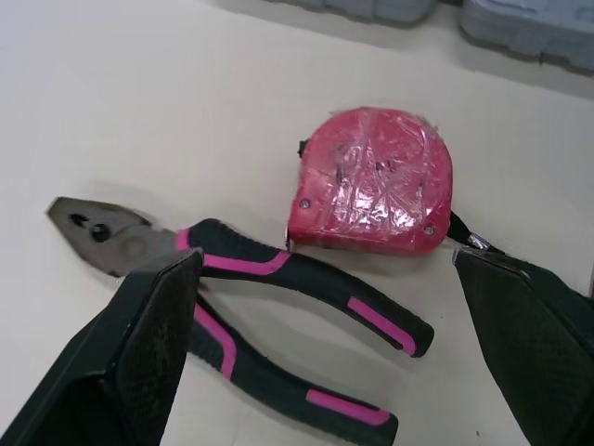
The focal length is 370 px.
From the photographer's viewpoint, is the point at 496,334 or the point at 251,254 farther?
the point at 251,254

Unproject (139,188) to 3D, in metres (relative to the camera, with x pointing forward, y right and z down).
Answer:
(0.161, -0.071, -0.016)

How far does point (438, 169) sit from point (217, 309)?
9.8cm

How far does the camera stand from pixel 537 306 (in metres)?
0.07

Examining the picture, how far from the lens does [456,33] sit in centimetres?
16.6

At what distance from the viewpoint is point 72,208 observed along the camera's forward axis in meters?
0.14

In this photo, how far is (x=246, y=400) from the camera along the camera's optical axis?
0.13m

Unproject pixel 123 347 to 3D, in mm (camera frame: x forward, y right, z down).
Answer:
(59, -29, 20)

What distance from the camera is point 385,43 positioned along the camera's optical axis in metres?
0.17

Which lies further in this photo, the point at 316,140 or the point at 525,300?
the point at 316,140

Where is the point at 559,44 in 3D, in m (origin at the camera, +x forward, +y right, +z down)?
(0.147, 0.105, -0.074)

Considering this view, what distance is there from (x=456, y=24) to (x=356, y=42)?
4.6cm

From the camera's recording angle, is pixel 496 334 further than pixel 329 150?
No

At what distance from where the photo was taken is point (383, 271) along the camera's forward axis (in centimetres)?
14.2

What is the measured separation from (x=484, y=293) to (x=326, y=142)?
0.253 ft

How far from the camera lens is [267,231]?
15.0 cm

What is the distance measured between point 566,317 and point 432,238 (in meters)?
0.07

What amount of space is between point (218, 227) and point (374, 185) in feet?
0.19

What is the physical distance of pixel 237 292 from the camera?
0.469ft

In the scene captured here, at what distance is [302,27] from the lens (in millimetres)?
176

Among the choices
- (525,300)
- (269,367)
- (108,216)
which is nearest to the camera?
(525,300)

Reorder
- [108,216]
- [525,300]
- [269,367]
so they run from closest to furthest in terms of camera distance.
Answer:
[525,300] < [269,367] < [108,216]

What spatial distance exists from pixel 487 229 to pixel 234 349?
0.11 metres
